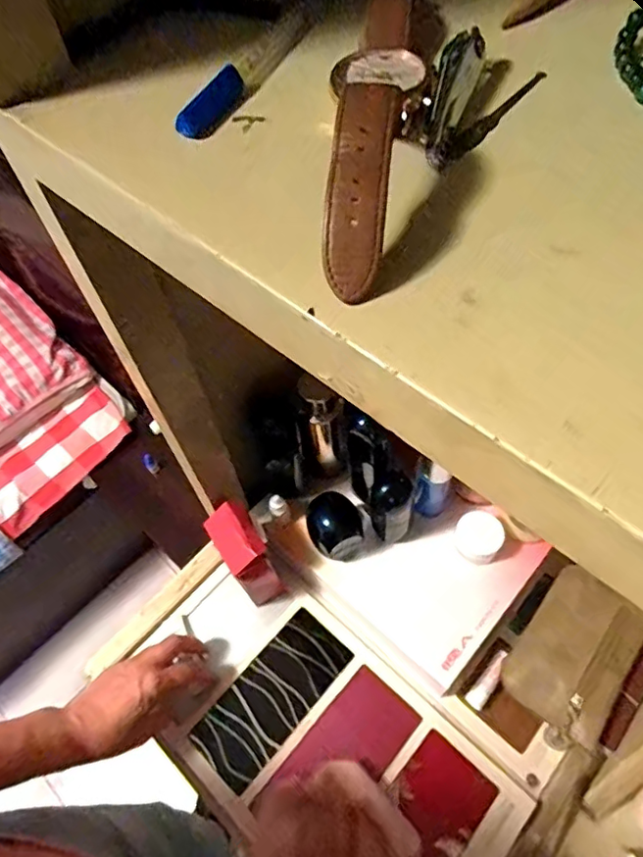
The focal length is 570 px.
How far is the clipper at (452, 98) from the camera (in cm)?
21.7
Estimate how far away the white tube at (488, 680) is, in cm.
60.1
